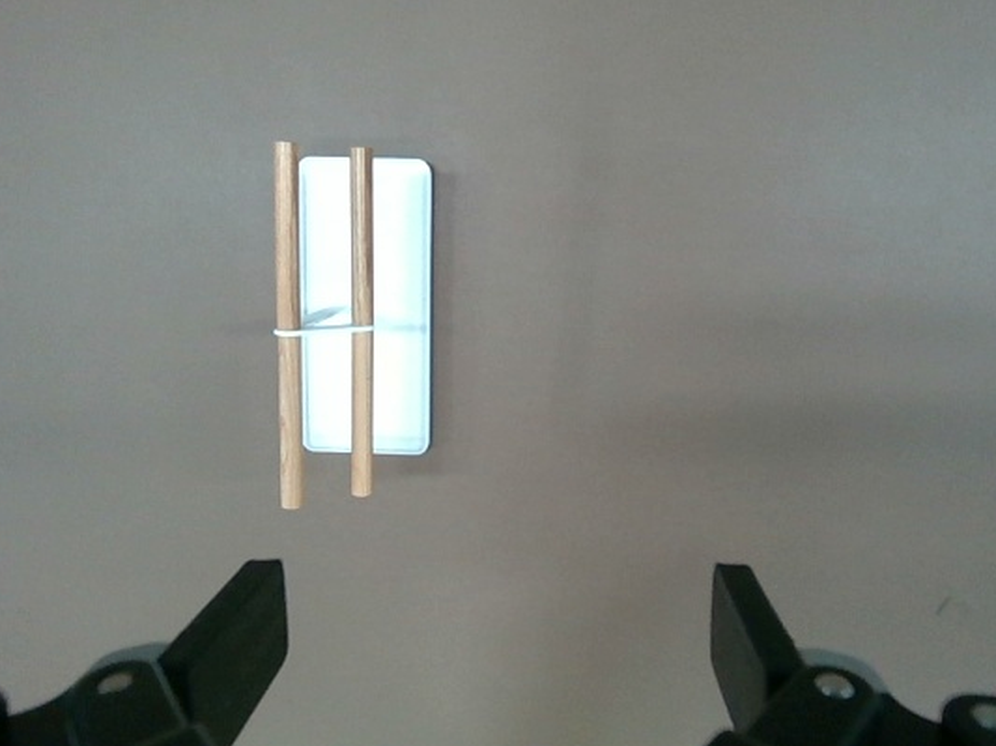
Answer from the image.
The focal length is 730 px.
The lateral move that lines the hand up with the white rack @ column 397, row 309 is 11 centimetres left.
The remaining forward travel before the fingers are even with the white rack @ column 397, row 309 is 43 centimetres.
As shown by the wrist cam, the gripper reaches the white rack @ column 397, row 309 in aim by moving up.
